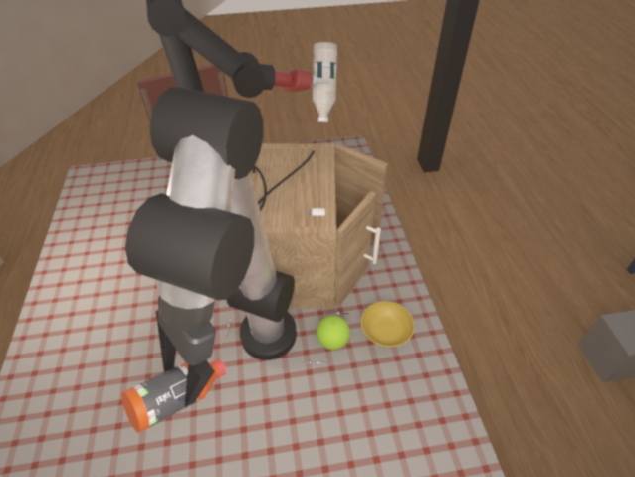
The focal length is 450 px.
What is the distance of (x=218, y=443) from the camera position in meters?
0.951

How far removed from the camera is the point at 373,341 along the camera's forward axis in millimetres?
1077

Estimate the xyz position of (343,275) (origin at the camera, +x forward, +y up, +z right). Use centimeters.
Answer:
(110.4, -9.0, 6.5)

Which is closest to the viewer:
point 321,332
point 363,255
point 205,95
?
point 205,95

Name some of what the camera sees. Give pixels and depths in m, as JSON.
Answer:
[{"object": "bottle", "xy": [162, 396], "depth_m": 0.694}, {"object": "bowl", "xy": [387, 324], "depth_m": 1.142}]

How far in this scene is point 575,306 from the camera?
226.1 centimetres

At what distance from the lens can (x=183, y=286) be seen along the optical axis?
1.749 ft

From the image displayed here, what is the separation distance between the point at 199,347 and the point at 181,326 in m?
0.038

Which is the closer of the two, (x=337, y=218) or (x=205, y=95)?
(x=205, y=95)

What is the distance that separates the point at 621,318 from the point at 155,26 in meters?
2.063

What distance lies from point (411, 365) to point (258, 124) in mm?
703

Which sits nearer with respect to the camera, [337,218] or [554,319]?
[337,218]

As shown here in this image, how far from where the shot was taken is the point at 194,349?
606 millimetres

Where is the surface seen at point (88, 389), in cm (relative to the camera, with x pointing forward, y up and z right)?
(103.5, -34.7, -52.7)

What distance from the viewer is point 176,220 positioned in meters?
0.515

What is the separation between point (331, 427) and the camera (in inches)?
38.22

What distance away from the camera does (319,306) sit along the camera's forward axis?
1.175 meters

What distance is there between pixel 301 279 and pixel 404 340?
291mm
